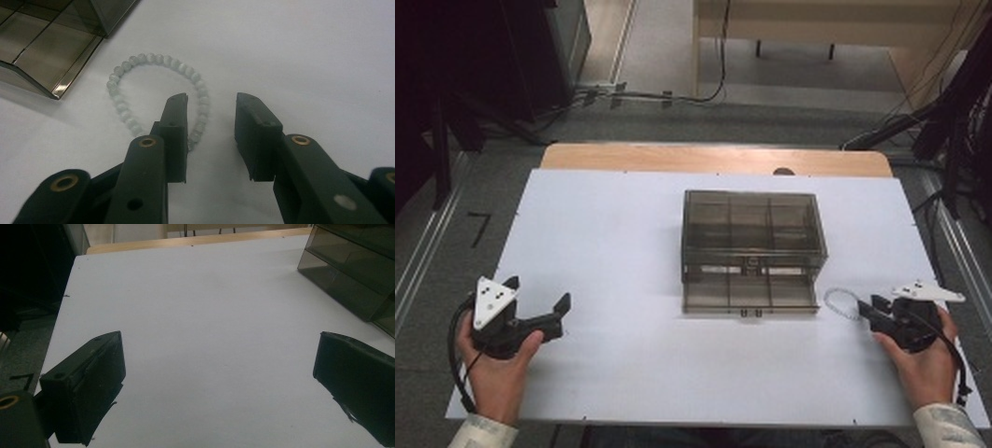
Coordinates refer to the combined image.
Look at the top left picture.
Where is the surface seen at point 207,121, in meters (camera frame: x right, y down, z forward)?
(0.006, 0.006, 0.114)

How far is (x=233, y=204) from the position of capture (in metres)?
0.10

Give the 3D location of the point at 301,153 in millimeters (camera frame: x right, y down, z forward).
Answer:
(33, 13, 63)

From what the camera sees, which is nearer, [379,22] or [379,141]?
[379,141]

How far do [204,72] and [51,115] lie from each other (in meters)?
0.09

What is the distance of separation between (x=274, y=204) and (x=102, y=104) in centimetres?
10.7

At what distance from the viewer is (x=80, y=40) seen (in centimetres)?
12.5

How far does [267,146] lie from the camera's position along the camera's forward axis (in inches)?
2.83

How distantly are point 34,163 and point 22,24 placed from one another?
111mm

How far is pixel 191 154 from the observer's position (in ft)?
0.35

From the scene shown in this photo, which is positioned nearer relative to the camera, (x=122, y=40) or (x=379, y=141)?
(x=379, y=141)

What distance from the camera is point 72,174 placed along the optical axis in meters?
0.06

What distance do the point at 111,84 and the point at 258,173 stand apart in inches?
3.92

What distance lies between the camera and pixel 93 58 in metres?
0.14

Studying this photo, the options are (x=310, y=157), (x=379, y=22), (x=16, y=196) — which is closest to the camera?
(x=310, y=157)

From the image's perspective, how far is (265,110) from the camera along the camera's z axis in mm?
81

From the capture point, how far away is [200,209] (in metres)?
0.09
